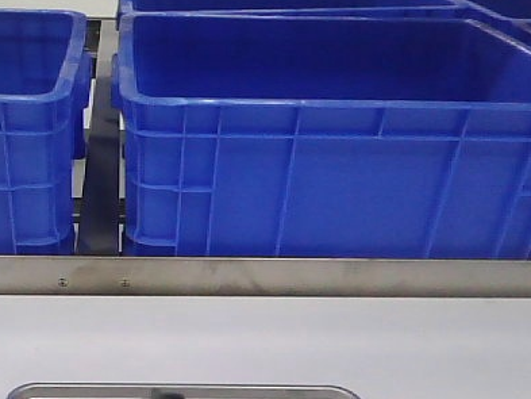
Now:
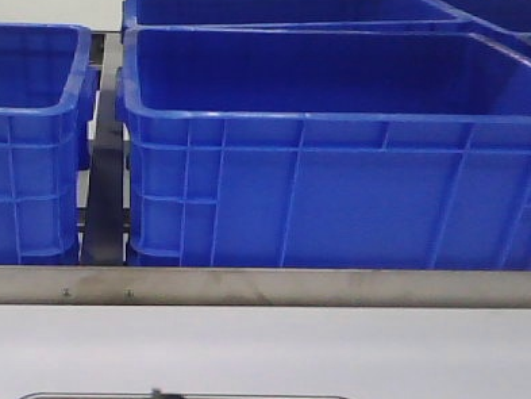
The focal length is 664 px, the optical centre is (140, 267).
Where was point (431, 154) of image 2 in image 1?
[428, 143]
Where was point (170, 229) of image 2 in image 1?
[166, 218]
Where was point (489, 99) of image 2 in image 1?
[487, 86]
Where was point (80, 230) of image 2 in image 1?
[75, 220]
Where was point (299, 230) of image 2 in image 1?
[295, 219]
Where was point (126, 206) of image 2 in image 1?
[121, 196]
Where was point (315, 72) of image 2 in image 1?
[312, 59]
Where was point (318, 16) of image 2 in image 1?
[315, 2]
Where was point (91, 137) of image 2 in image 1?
[86, 125]
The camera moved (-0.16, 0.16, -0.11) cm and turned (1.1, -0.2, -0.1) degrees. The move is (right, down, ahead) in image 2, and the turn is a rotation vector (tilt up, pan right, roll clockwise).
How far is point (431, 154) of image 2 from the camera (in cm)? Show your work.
Match in image 1: (428, 143)
Lens distortion: small
With the camera's turn undone = (428, 143) rotated by (-1.1, 0.2, 0.1) degrees = (430, 156)
Disparity in y = 156 - 154 = 2 px, too small to triangulate
Depth by eye ≈ 54.7 cm
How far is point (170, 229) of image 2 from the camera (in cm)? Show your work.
Match in image 1: (166, 218)
Lens distortion: small
With the camera's turn undone = (166, 218) rotated by (-1.1, 0.2, 0.1) degrees = (168, 231)
Disparity in x = 168 - 170 = -2 px, too small to triangulate
Depth by eye ≈ 59.1 cm
